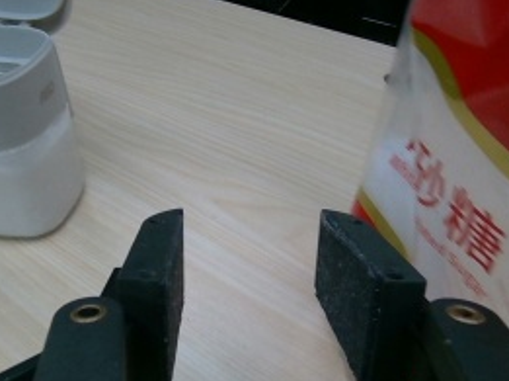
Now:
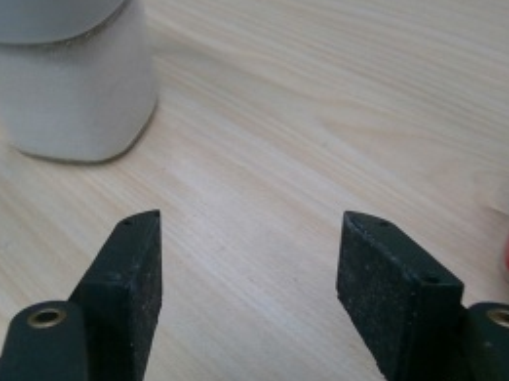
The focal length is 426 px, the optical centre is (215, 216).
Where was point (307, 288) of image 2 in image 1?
[196, 324]
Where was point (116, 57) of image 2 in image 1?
[49, 159]
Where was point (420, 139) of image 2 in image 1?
[284, 210]
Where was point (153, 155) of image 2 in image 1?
[80, 230]
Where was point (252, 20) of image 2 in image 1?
[162, 119]
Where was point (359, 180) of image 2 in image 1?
[238, 243]
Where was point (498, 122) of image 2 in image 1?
[339, 195]
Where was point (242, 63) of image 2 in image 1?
[153, 154]
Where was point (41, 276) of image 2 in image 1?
out of view
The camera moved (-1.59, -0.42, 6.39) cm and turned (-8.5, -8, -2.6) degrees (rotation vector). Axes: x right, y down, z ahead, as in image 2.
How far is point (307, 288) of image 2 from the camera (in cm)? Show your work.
In image 1: (196, 324)
Lens distortion: small
Corrected for the turn = (196, 324) rotated by (8.5, 8, 2.6) degrees = (252, 259)
Parallax in x = 252 - 307 = -55 px
Pixels from centre = 252 - 215 = 37 px
Depth = (focal length * move right - pixels from centre * move ahead) / parallax = (426 * (-1.59) - 37 * 6.39) / (-55) = (-677.34 - 236.43) / (-55) = -913.77 / (-55) = 16.6 cm
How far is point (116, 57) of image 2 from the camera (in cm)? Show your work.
In image 1: (49, 159)
Lens distortion: small
Corrected for the turn = (49, 159) rotated by (8.5, 8, 2.6) degrees = (114, 91)
Parallax in y = 91 - 57 = 34 px
Pixels from centre = 91 - 216 = -125 px
Depth = (focal length * move down - pixels from centre * move ahead) / parallax = (426 * (-0.42) - (-125) * 6.39) / 34 = (-178.92 - (-798.75)) / 34 = 619.83 / 34 = 18.2 cm
